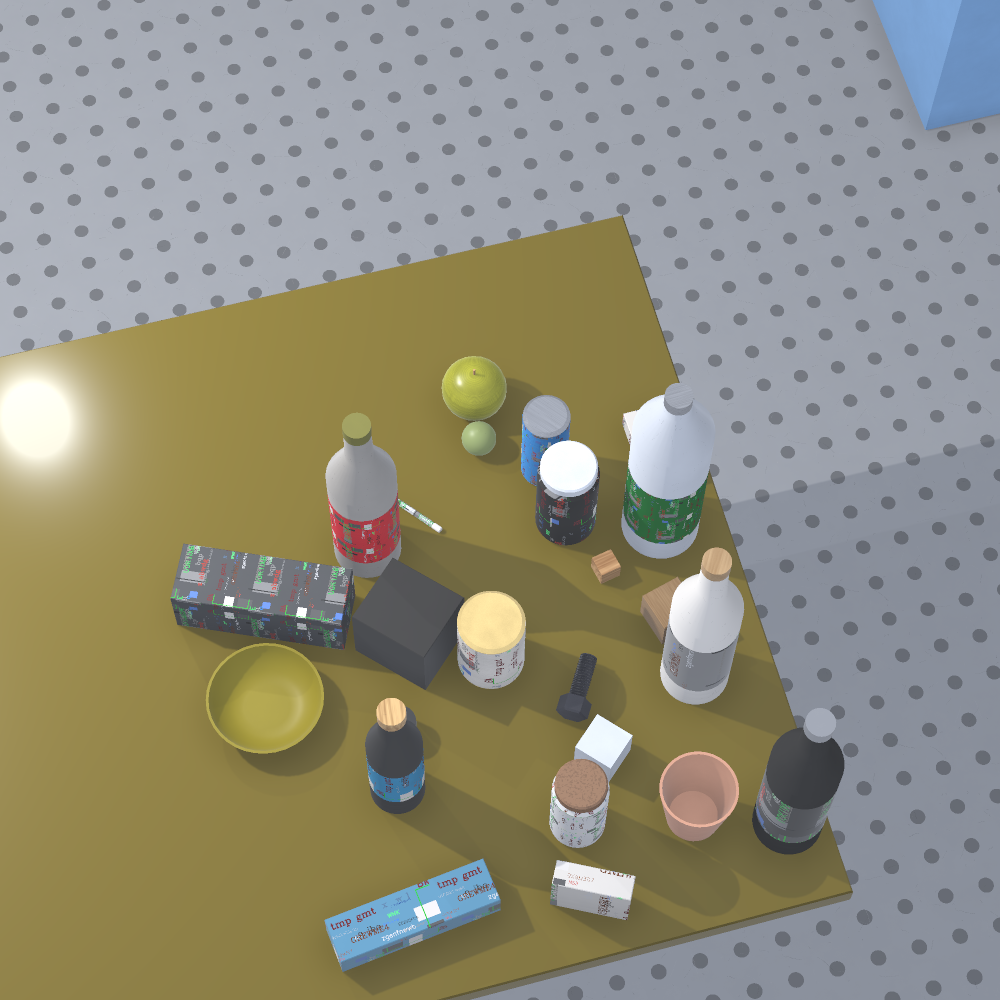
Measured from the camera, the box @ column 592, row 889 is 2.66 m away.
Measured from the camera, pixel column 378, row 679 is 2.84 m away.
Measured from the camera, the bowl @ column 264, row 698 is 2.82 m away.
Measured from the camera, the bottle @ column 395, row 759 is 2.63 m away.
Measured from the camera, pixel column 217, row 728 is 2.78 m away.
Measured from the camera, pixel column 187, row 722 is 2.81 m away.
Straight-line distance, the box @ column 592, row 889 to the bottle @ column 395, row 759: 0.25 m.
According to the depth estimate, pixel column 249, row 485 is 2.94 m from the camera.
